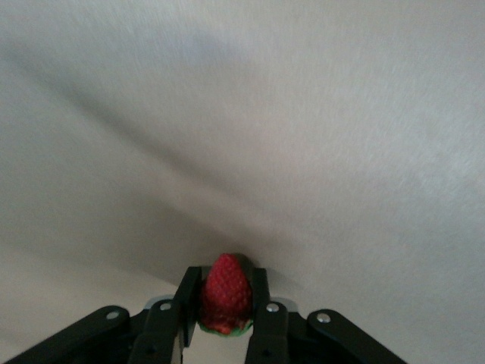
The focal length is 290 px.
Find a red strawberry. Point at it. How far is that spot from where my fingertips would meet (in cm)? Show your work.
Where the fingertips would meet: pixel (226, 296), depth ≈ 16.4 cm
Red strawberry: pixel (226, 295), depth ≈ 13.3 cm
Forward = object depth - fingertip depth = 13.3 - 16.4 = -3.1 cm
Right of the fingertips ≈ 0.2 cm
Down from the fingertips ≈ -1.2 cm
Total distance = √(forward² + right² + down²) = √((-3.1)² + 0.2² + (-1.2)²) = 3.3 cm
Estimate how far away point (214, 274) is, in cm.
14.1
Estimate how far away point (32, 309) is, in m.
0.171
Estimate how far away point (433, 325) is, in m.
0.160
